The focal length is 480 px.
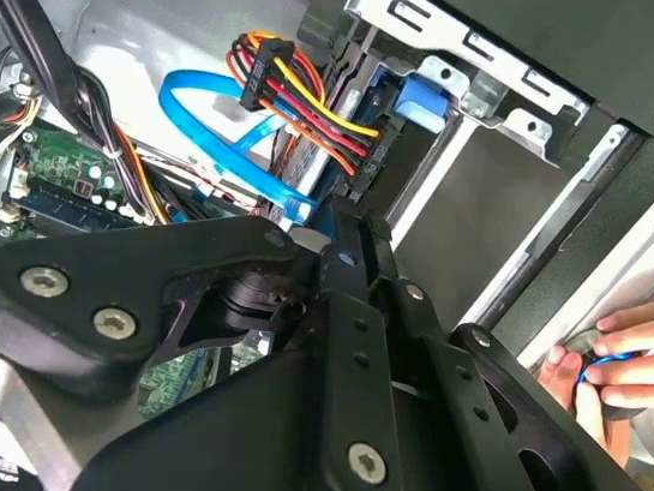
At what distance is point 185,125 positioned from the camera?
163mm

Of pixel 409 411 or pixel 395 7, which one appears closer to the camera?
pixel 409 411

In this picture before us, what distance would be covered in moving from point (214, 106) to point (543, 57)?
0.216m

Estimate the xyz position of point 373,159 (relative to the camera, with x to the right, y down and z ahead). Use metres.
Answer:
(0.015, -0.028, 0.158)

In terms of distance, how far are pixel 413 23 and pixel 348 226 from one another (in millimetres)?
60

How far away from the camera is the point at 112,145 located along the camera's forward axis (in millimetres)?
236

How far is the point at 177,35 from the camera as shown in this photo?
0.284 metres

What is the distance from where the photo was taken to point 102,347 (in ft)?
0.211

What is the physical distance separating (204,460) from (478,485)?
38 millimetres

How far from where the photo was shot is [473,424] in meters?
0.078

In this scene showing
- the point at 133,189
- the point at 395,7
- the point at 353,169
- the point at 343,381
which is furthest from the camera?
the point at 133,189

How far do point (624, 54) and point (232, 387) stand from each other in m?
0.143

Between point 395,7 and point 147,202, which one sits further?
point 147,202

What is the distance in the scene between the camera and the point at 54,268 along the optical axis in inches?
2.82

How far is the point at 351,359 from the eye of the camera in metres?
0.080

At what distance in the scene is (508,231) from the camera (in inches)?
7.99

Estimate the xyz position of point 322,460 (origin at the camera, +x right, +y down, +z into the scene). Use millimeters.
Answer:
(-1, 27, 60)
